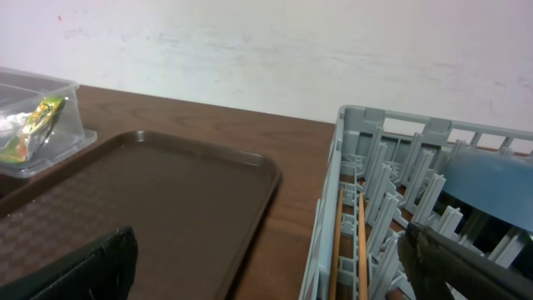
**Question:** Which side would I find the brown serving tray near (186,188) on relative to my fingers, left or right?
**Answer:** left

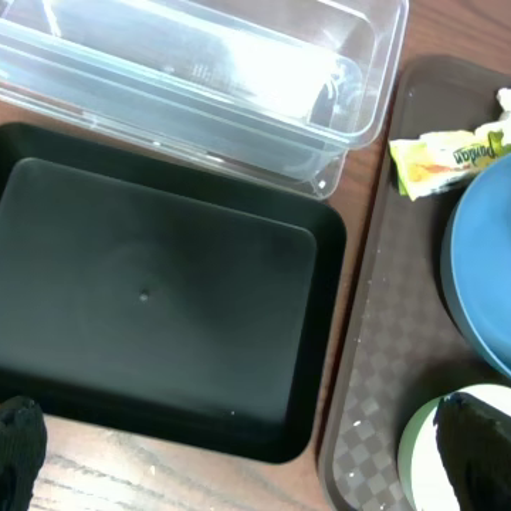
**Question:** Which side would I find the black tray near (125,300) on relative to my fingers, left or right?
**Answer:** left

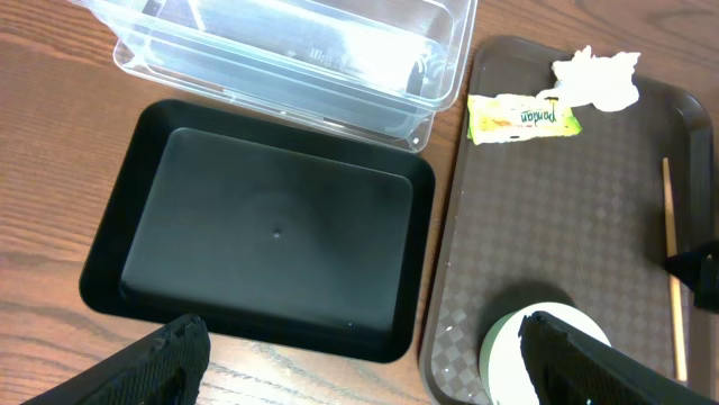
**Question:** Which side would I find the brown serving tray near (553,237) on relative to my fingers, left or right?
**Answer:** right

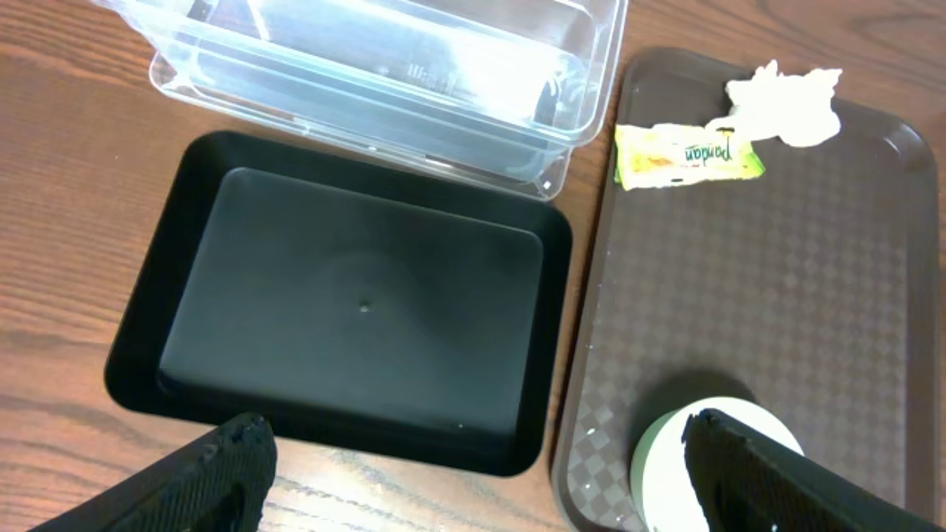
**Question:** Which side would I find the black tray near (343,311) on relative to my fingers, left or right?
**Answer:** left

